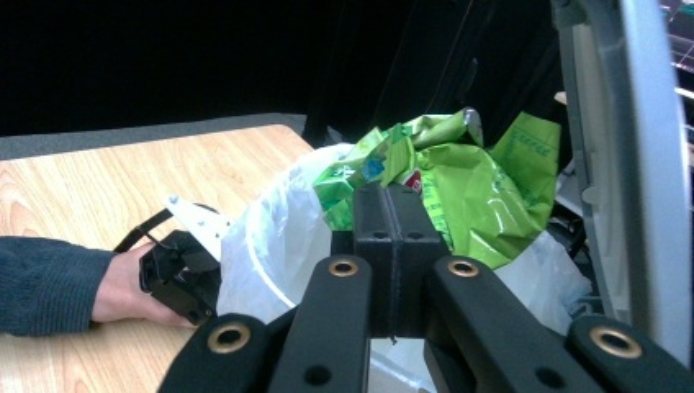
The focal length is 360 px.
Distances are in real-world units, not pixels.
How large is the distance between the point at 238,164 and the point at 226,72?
1.03m

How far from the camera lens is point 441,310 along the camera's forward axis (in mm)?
68

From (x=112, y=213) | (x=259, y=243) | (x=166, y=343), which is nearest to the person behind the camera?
(x=259, y=243)

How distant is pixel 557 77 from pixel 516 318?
204.3cm

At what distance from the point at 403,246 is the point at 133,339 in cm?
38.1

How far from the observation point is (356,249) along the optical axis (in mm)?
83

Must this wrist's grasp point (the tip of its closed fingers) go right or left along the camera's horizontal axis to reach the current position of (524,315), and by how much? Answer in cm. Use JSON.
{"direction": "right", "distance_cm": 2.1}

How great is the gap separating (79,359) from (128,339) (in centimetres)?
4.0

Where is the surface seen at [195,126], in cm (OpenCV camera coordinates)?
(-66.6, -30.5, 156.8)

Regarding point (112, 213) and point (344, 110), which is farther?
point (344, 110)

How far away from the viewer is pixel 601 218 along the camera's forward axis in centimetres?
22.1

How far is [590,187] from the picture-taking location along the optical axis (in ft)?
0.77

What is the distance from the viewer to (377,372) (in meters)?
0.15

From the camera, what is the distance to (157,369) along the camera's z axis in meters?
0.34

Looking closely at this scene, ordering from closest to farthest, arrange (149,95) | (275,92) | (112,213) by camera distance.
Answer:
(112,213)
(149,95)
(275,92)

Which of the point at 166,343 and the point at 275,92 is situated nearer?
the point at 166,343

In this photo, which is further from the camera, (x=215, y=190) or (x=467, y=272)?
(x=215, y=190)

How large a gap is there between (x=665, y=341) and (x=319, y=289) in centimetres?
9.2

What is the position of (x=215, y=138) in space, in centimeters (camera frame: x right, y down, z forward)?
(-25.4, -11.1, 68.7)

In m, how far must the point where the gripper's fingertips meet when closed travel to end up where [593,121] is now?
0.17

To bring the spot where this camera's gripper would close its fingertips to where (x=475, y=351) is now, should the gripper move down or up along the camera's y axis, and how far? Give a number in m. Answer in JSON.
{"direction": "down", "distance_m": 0.017}

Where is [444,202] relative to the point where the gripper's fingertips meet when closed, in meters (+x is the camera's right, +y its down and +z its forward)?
(0.029, -0.004, 0.025)

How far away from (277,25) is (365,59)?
42.2 centimetres

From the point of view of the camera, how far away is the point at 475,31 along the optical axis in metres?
1.37

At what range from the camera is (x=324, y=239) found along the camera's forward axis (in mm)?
289

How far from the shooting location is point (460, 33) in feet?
4.39

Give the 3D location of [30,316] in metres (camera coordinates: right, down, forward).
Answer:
(-0.271, 0.104, 0.303)
